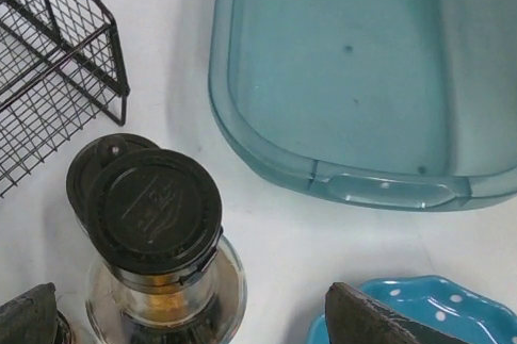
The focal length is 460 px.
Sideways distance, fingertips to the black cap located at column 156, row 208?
0.7cm left

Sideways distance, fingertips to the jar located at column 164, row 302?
0.7cm left

